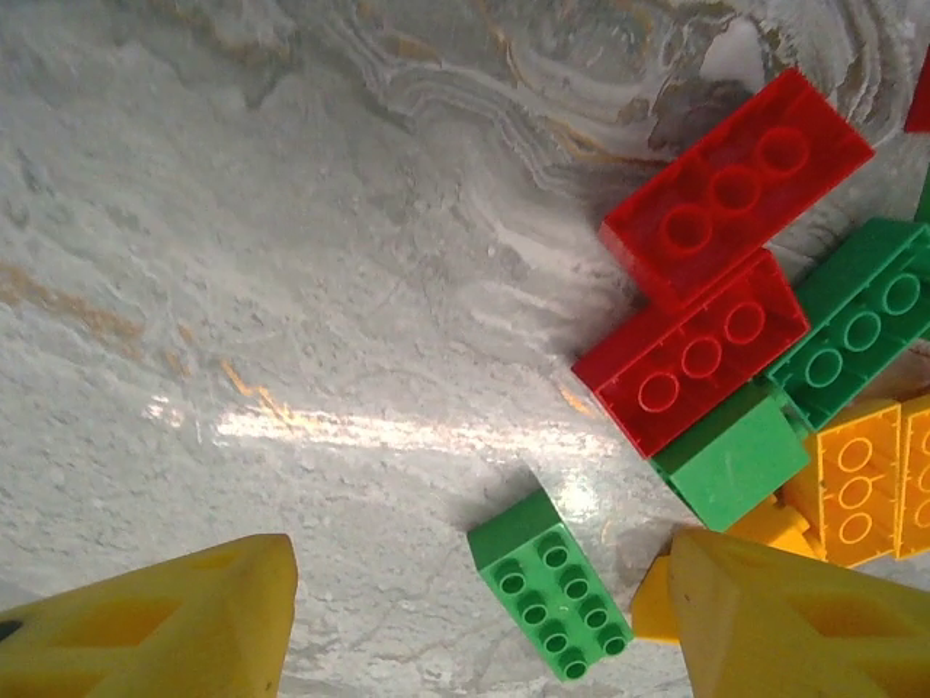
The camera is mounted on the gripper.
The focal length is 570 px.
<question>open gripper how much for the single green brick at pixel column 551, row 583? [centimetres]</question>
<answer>3.1 centimetres.</answer>
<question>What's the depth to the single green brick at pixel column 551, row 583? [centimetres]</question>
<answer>18.7 centimetres.</answer>
